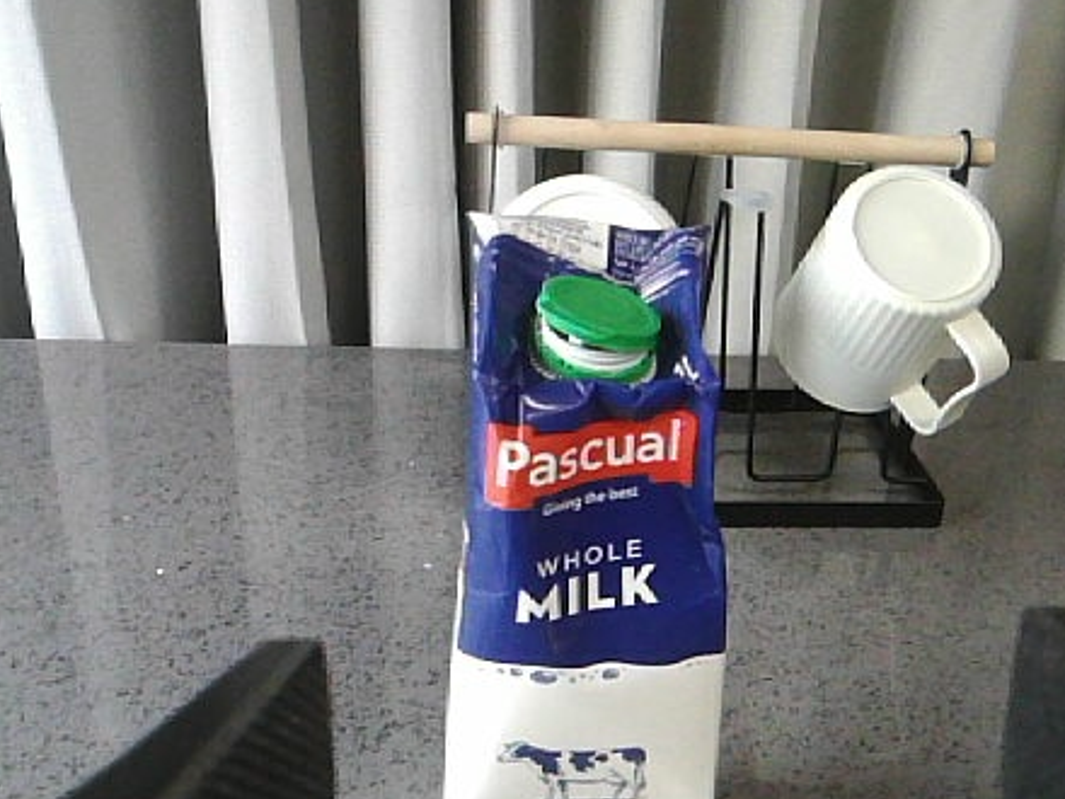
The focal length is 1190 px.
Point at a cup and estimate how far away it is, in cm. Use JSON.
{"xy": [891, 284], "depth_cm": 49.7}
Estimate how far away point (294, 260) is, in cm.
69.1
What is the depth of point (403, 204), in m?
0.683
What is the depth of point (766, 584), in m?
0.524
